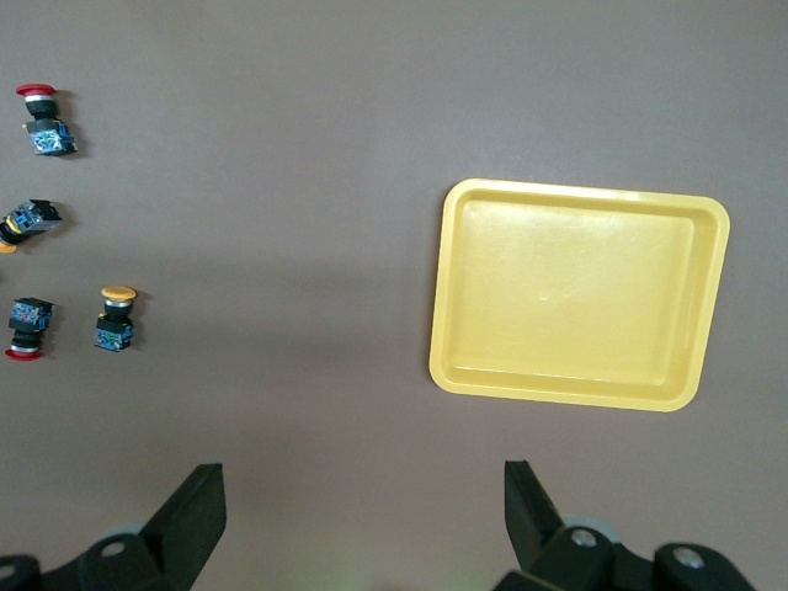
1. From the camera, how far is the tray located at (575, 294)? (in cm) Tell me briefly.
Looking through the camera, the tray located at (575, 294) is about 59.6 cm away.
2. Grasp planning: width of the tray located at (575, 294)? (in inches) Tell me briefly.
In reality, the tray located at (575, 294) is 13.2 in wide.
